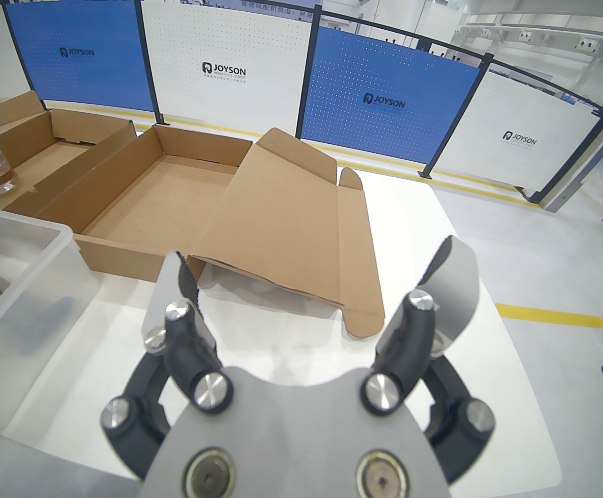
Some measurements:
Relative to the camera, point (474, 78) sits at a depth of 182 cm.
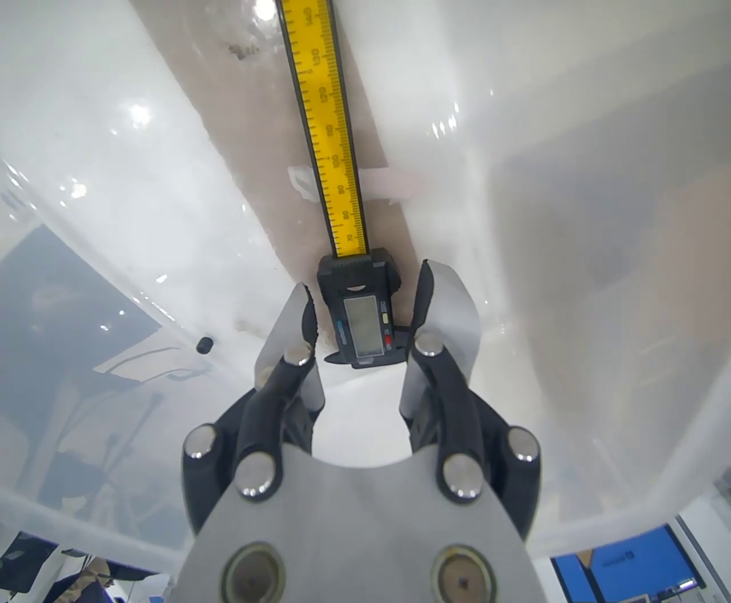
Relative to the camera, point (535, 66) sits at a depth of 9 cm.
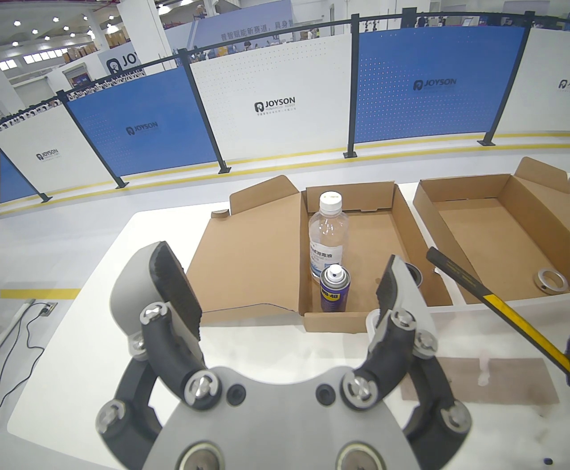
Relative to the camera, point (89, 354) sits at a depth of 38 cm.
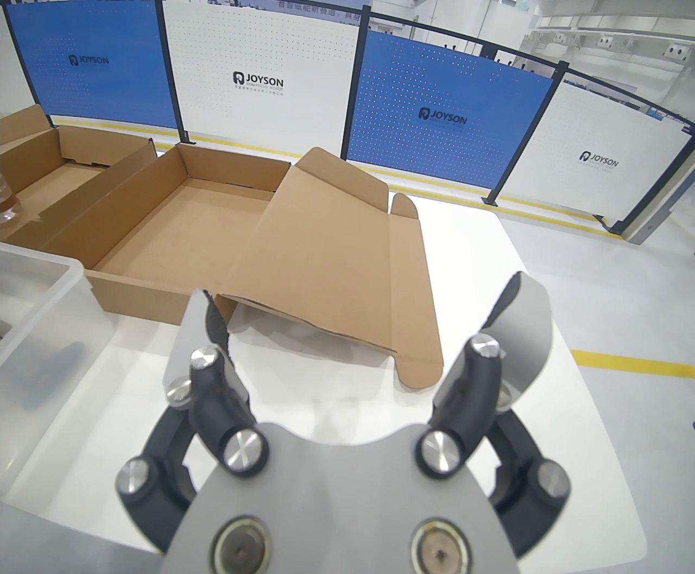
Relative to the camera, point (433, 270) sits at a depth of 43 cm.
